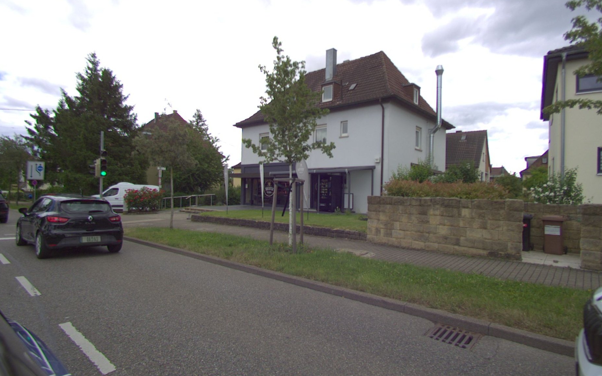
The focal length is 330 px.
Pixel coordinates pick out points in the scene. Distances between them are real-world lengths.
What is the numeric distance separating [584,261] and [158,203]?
1022 inches

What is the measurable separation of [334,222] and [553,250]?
6.26 metres

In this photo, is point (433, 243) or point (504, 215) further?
point (433, 243)

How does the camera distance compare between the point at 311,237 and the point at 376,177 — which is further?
the point at 376,177

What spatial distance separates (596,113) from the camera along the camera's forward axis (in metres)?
12.5

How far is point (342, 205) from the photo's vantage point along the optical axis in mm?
19403

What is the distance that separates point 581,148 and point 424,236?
359 inches

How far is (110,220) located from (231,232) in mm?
4906

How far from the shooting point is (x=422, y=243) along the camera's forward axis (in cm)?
853

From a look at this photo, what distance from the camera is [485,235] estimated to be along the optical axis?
7.57 meters

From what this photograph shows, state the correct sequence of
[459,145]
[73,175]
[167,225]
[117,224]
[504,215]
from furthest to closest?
[459,145] > [73,175] > [167,225] > [117,224] > [504,215]

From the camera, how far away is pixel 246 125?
83.3ft

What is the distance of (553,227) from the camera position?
25.9 ft

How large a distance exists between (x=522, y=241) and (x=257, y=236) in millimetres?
7413

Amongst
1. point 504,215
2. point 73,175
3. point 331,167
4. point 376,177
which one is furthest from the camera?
point 73,175

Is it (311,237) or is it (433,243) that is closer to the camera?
(433,243)

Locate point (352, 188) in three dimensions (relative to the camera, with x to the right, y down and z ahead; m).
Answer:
(3.07, 0.03, 19.32)

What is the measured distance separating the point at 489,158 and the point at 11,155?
5522 centimetres

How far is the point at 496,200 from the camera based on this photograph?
7.45 meters

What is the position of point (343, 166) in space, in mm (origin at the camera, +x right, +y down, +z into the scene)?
(2547, -1258, 19761)

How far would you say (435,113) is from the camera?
2478 cm

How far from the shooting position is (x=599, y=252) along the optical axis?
6317 millimetres

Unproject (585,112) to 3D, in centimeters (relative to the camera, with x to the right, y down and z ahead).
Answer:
(1092, -283, 1264)
